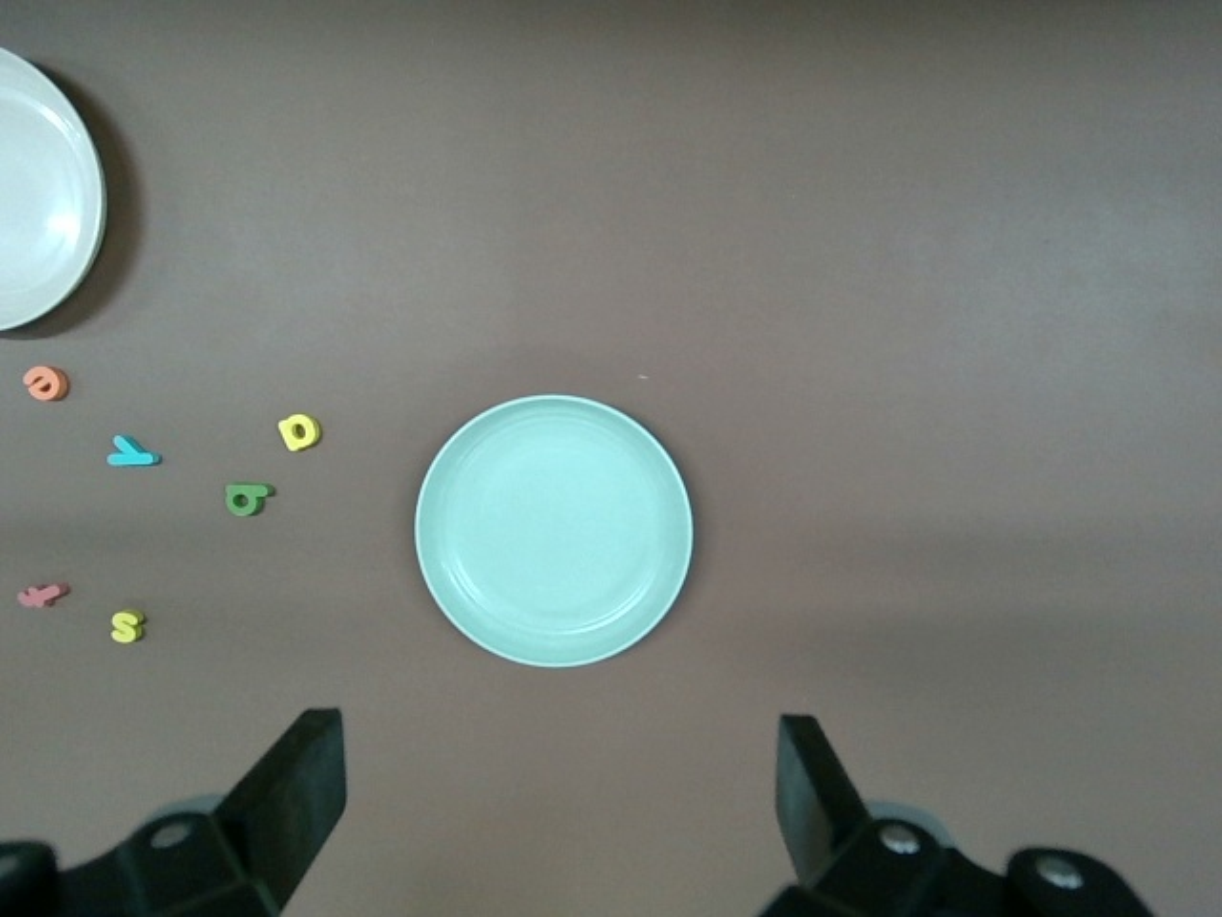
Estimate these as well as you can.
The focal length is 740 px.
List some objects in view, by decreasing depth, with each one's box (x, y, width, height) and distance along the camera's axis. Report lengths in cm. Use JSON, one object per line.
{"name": "yellow letter", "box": [111, 609, 34, 35], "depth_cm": 56.5}
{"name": "yellow letter", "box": [279, 413, 42, 38], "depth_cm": 55.2}
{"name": "orange letter", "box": [23, 365, 46, 36], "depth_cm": 54.8}
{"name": "turquoise plate", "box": [416, 395, 277, 272], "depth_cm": 54.8}
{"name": "white plate", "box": [0, 50, 105, 281], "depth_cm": 52.9}

